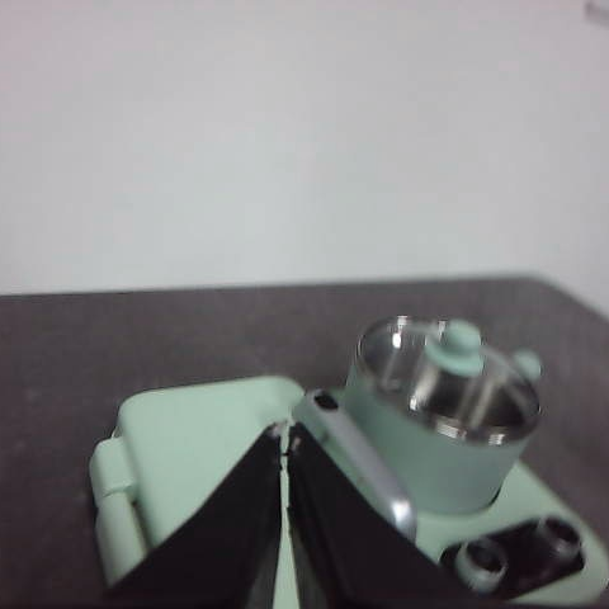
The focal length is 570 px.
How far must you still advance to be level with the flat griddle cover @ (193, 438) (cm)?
27.1
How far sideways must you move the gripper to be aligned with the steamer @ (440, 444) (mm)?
right 114
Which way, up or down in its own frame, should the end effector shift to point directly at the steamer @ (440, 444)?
down
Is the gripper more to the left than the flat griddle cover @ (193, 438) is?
No.
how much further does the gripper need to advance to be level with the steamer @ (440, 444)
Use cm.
26.0
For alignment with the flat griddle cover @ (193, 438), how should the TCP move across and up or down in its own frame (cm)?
left 7.1; down 17.8
